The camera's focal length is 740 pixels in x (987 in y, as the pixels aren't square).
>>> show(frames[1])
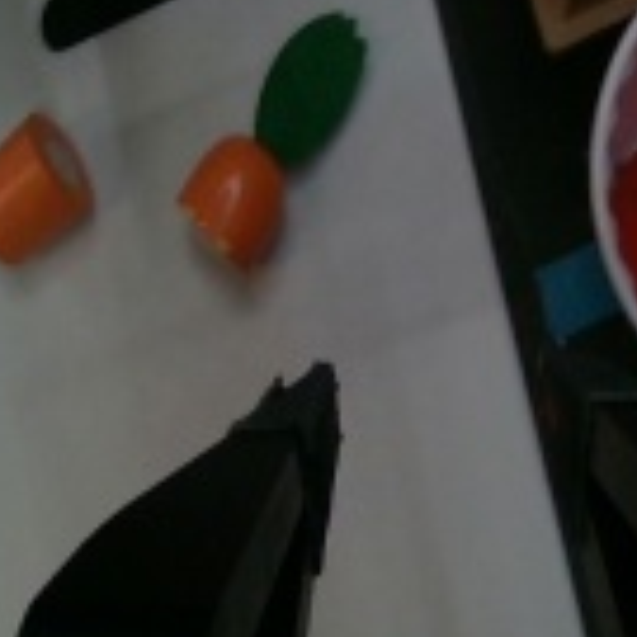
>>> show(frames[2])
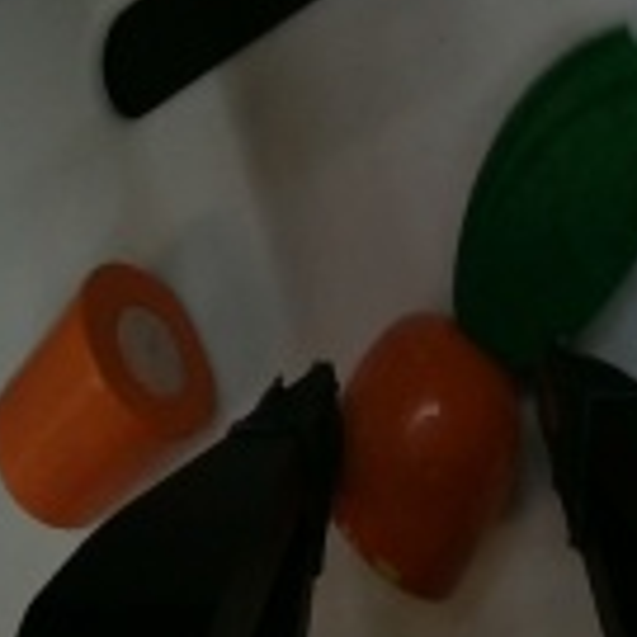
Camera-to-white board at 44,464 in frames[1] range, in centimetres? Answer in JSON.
{"value_cm": 36.8}
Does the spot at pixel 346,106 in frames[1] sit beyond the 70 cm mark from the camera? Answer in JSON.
{"value": false}
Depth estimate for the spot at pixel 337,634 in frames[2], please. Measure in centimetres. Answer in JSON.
{"value_cm": 19.0}
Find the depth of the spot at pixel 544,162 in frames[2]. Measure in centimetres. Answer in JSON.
{"value_cm": 15.1}
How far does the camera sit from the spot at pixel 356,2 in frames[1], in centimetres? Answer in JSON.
{"value_cm": 35.3}
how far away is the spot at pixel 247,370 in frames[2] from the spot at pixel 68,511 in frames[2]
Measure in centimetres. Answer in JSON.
{"value_cm": 5.1}
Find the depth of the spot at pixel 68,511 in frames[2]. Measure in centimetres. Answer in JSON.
{"value_cm": 18.9}
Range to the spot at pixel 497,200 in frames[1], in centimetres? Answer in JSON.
{"value_cm": 32.7}
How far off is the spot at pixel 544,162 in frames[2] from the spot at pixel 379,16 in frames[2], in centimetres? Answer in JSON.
{"value_cm": 5.4}
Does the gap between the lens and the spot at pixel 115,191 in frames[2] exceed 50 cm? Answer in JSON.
{"value": false}
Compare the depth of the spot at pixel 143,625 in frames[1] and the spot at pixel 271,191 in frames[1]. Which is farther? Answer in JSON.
{"value": "spot at pixel 271,191 in frames[1]"}
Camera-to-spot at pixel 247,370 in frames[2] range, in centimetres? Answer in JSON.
{"value_cm": 20.1}
